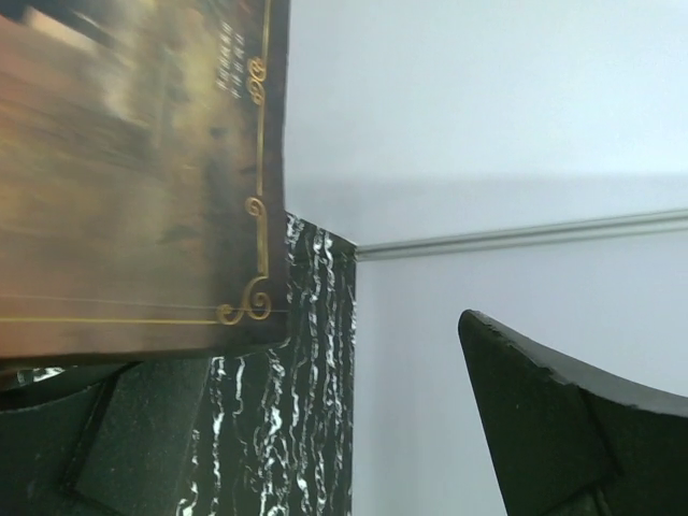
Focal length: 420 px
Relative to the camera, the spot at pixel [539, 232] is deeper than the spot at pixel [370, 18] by 48.2 cm.
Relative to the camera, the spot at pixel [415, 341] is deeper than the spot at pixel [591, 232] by 13.3 cm.
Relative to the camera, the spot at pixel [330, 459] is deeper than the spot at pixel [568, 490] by 72.3 cm.
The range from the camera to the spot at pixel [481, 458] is 78.1 cm.
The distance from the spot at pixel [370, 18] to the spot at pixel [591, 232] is 62.6 cm.
